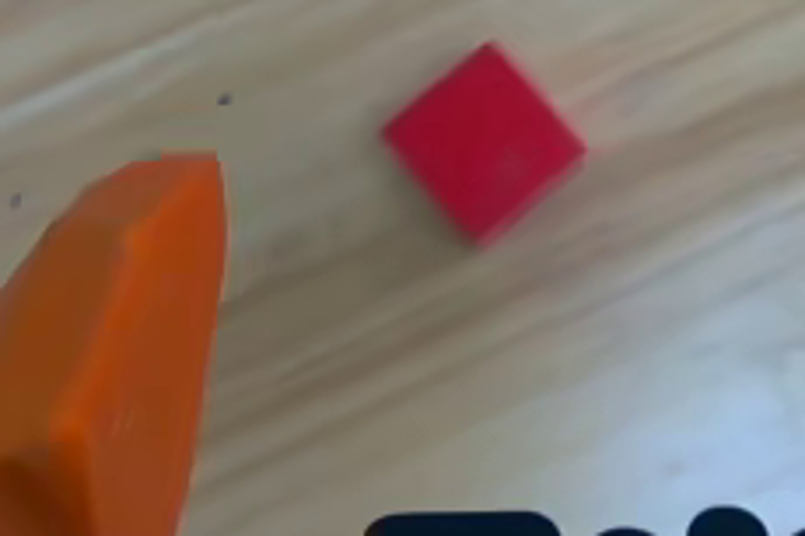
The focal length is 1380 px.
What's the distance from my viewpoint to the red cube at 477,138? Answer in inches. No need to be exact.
About 14 inches.
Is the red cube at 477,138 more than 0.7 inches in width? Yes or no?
Yes.
